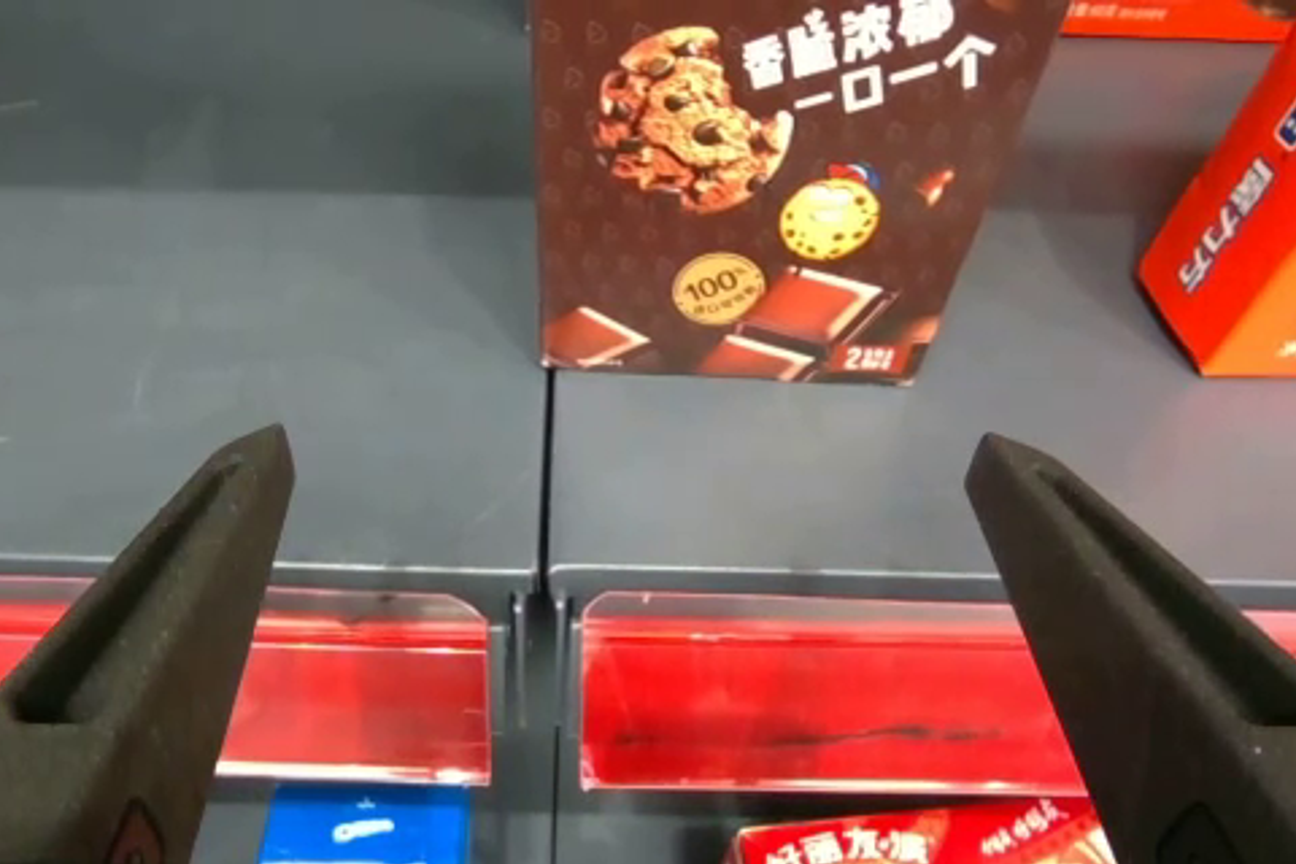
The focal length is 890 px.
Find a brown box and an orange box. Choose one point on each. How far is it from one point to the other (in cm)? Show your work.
Brown box: pixel (778, 136), depth ≈ 17.3 cm
Orange box: pixel (1294, 255), depth ≈ 19.9 cm
Gap across the image ≈ 12.5 cm
Depth gap = 19.9 - 17.3 = 2.6 cm
Distance = sqrt(gap across the image^2 + depth gap^2) = sqrt(12.5^2 + 2.6^2) = 12.8 cm
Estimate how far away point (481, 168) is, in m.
0.276
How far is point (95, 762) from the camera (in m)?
0.071
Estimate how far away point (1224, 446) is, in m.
0.211
